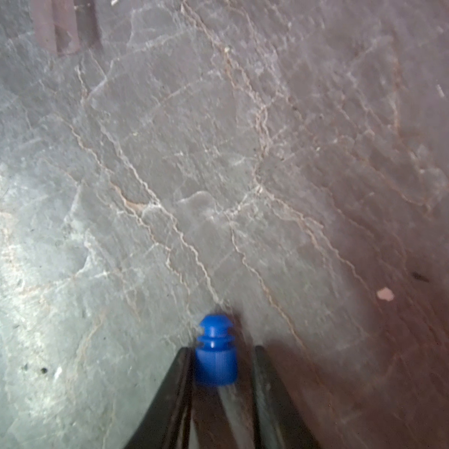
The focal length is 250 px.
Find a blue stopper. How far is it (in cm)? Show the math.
Location: (216, 368)
Opposite edges: (195, 350), (235, 350)
Apparent size = 235 − 195 = 40 px
Physical size ≈ 1.5 cm
Depth = focal length × physical size / apparent size = 250 × 1.5 / 40 = 9.4 cm
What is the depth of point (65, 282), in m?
0.10
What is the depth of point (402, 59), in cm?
12.8
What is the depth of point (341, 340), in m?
0.11
